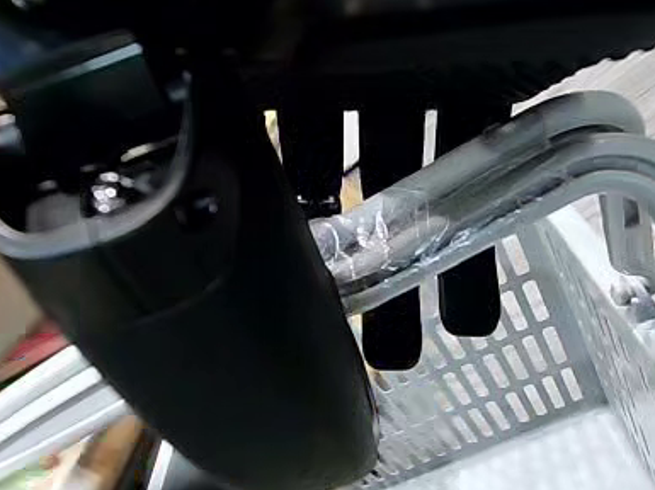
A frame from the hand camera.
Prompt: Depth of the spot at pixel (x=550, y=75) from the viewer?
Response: ~6.9 cm.

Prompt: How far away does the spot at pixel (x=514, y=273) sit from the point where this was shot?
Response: ~33.8 cm.

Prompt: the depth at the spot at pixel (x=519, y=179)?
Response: ~8.3 cm.

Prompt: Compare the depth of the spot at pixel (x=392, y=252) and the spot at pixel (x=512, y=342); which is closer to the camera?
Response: The spot at pixel (x=392, y=252).

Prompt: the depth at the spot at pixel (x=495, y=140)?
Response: ~8.3 cm.

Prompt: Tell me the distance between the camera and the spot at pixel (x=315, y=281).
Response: ~6.8 cm.

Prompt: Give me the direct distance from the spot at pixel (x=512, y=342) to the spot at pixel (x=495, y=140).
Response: ~29.2 cm.

